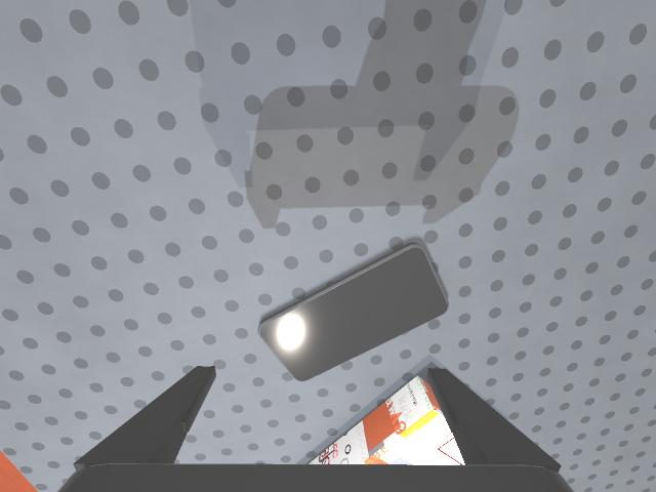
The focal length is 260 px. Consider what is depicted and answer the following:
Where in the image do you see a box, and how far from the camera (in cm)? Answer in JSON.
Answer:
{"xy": [399, 433], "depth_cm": 22.7}

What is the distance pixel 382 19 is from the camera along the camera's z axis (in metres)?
0.155

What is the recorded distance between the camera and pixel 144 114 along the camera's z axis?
0.163m

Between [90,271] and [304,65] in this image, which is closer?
[304,65]

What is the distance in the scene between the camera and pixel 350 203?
191 mm

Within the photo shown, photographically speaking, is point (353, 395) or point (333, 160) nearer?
point (333, 160)

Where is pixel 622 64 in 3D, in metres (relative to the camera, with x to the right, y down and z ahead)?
(0.196, -0.121, 0.172)

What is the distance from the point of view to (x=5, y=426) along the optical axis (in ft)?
0.785

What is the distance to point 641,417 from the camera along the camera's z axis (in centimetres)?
29.5

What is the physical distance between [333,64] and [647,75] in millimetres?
213

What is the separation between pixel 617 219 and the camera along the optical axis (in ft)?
0.688

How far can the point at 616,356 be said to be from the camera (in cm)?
26.0

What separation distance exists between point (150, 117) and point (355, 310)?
0.645 ft

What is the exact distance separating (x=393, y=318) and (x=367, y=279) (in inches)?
1.74

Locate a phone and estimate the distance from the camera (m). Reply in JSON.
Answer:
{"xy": [356, 313], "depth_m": 0.213}

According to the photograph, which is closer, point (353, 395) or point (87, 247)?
point (87, 247)

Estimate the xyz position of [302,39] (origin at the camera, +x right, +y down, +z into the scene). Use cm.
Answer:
(-1.5, -12.4, 15.5)

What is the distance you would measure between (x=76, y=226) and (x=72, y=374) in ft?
0.459

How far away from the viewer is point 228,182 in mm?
180
